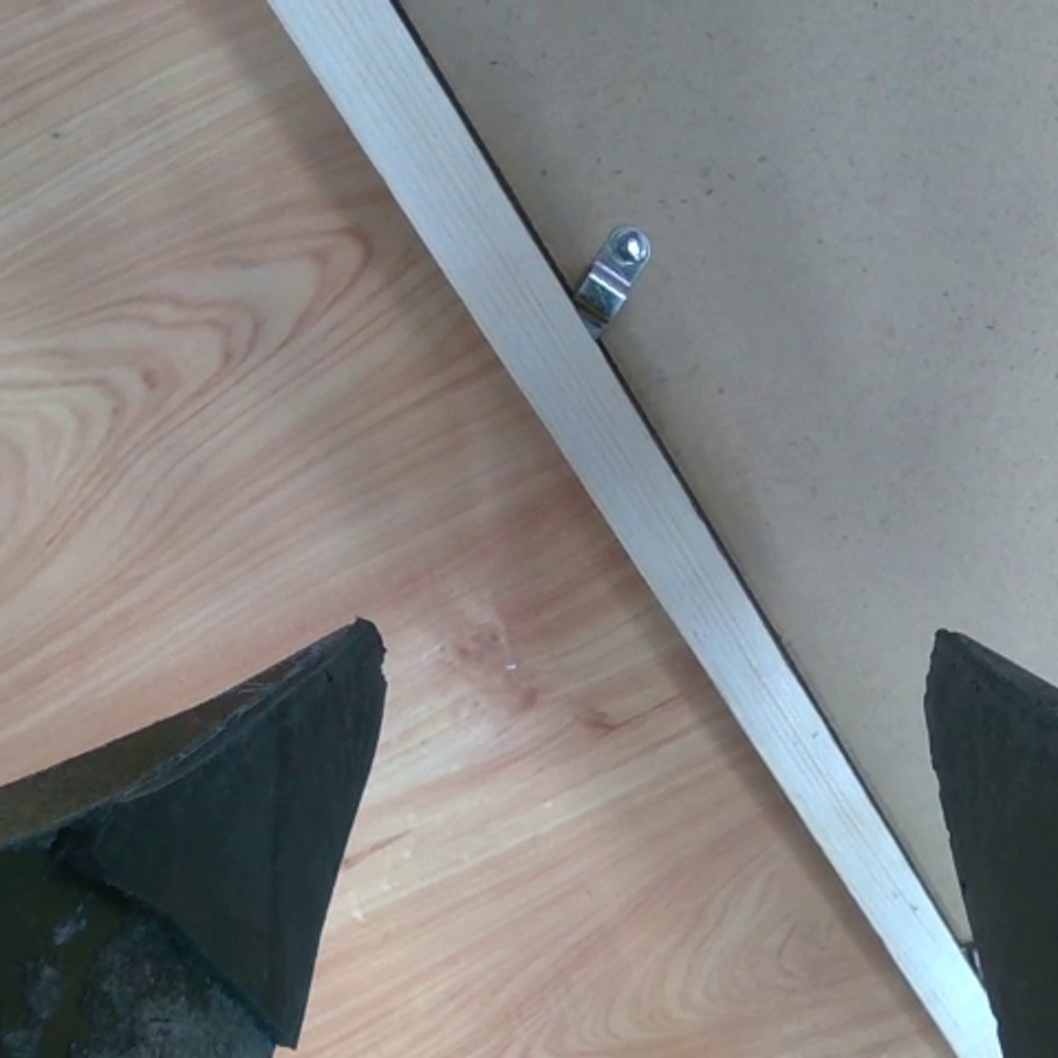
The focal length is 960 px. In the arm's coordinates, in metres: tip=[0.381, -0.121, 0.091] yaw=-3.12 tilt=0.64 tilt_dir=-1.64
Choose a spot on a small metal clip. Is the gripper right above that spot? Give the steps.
Small metal clip: pixel (611, 274)
Spot straight below the gripper: (635, 563)
Gap right in the image ≈ -0.005 m
Gap up in the image ≈ 0.057 m
Image right, in the arm's axes = (cos(yaw), sin(yaw)) = (cos(-3.12), sin(-3.12)) = (-1.000, -0.022)
Image up, in the arm's axes = (-sin(yaw), cos(yaw)) = (0.022, -1.000)
Move = gap right × image right + gap up × image up = -0.005 × (-1.000, -0.022) + 0.057 × (0.022, -1.000) = (0.006, -0.057) m
Target = tip + move = (0.381, -0.121) + (0.006, -0.057) = (0.387, -0.178) m
Length of the move = √(0.006² + (-0.057)²) = 0.057 m
Lined up (within 0.02 m)? 0.057 ≥ 0.02, so no
